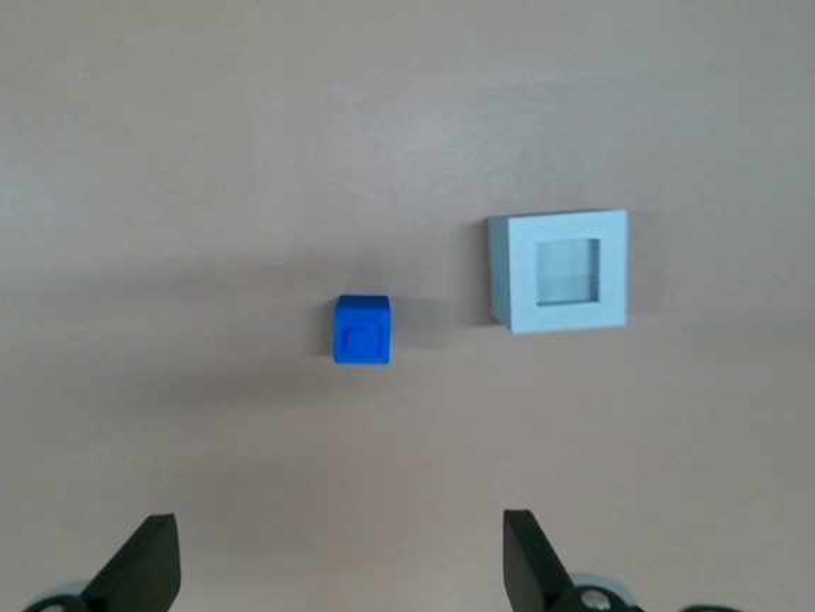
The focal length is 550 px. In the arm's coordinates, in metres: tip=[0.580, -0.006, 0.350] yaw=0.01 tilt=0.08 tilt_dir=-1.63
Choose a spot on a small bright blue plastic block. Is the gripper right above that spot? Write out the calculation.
Small bright blue plastic block: pixel (363, 322)
Where the gripper would land: (371, 310)
Offset right in the image ≈ -0.006 m
Offset up in the image ≈ -0.008 m
Image right, in the arm's axes = (cos(yaw), sin(yaw)) = (cos(0.01), sin(0.01)) = (1.000, 0.010)
Image up, in the arm's axes = (-sin(yaw), cos(yaw)) = (-0.010, 1.000)
Move = offset right × image right + offset up × image up = -0.006 × (1.000, 0.010) + (-0.008) × (-0.010, 1.000) = (-0.006, -0.008) m
New position = tip + move = (0.580, -0.006) + (-0.006, -0.008) = (0.574, -0.014) m
Distance to move = √((-0.006)² + (-0.008)²) = 0.010 m
Lined up (within 0.02 m)? 0.010 < 0.02, so yes
